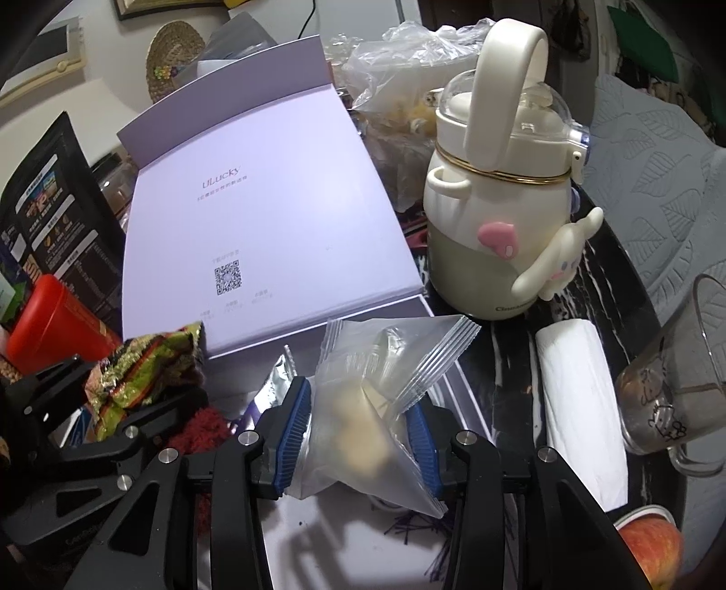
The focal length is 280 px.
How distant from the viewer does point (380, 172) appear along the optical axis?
27.2cm

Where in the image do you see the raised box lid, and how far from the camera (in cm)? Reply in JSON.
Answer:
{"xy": [272, 218], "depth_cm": 17.0}

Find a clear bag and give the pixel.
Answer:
[377,399]

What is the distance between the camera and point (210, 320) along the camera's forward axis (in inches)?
6.26

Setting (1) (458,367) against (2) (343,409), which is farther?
(1) (458,367)

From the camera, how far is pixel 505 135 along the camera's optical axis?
87mm

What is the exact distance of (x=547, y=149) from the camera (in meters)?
0.089

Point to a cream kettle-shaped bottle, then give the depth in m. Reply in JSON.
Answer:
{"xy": [499, 227], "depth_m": 0.119}

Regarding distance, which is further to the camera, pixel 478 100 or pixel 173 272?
pixel 173 272

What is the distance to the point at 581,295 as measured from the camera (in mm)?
191

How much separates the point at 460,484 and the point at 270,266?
149 millimetres

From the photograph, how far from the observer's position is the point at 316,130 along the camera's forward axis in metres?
0.185

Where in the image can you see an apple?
(654, 549)

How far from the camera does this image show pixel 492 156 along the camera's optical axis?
0.099m

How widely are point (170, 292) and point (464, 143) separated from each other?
20.1 centimetres

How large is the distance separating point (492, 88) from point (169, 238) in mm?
224

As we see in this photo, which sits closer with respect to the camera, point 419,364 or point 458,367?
point 419,364

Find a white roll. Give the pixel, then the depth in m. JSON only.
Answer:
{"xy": [581, 408], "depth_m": 0.119}

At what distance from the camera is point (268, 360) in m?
0.167

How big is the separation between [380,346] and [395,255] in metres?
0.074

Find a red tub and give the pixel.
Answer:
(59, 317)

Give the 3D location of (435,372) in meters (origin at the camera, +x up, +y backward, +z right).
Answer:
(-0.023, -0.097, 0.028)

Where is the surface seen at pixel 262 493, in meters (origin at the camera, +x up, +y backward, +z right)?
(-0.050, -0.062, -0.026)
